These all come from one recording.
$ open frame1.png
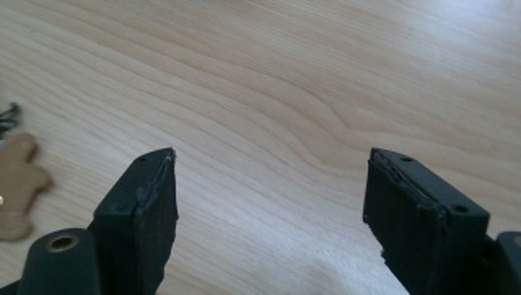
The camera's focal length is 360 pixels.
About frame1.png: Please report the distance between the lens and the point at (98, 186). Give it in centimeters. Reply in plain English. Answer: Around 17.1 centimeters.
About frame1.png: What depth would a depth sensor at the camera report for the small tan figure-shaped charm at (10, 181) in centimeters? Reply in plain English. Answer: It's 17.2 centimeters away.
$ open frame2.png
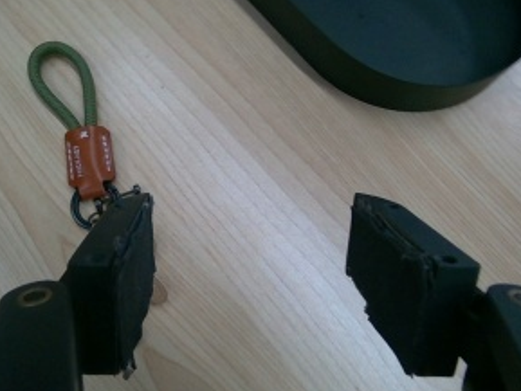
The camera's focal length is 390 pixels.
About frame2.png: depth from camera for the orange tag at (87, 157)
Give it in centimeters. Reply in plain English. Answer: About 20.1 centimeters from the camera.
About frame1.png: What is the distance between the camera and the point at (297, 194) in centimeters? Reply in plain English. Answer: 16.8 centimeters.
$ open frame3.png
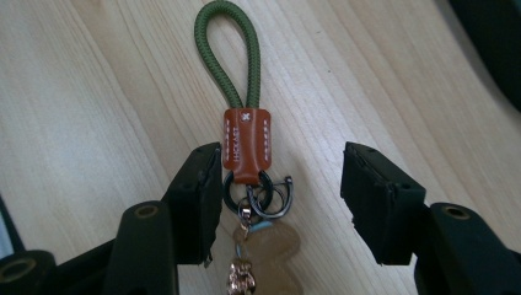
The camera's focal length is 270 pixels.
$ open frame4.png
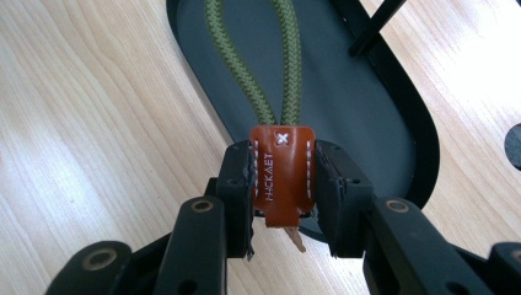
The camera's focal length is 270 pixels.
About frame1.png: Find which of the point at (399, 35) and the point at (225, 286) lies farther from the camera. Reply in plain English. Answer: My answer is the point at (399, 35).
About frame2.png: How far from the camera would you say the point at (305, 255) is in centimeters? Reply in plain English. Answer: About 21.4 centimeters.
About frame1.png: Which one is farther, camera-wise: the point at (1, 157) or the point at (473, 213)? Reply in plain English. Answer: The point at (1, 157), by depth.
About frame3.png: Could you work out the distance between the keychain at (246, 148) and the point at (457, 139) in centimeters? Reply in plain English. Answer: Around 11.9 centimeters, point to point.
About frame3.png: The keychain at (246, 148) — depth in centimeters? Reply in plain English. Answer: I'd estimate 13.8 centimeters.
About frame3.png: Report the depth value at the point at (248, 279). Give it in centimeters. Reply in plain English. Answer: 14.2 centimeters, roughly.
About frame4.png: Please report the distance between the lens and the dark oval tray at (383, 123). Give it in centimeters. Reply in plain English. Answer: It's 24.6 centimeters away.
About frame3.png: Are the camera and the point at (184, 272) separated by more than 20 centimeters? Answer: Nope.
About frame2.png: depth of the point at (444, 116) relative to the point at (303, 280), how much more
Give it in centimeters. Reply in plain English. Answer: Something like 3.8 centimeters.
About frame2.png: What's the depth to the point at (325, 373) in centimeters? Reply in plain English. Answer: Around 19.9 centimeters.
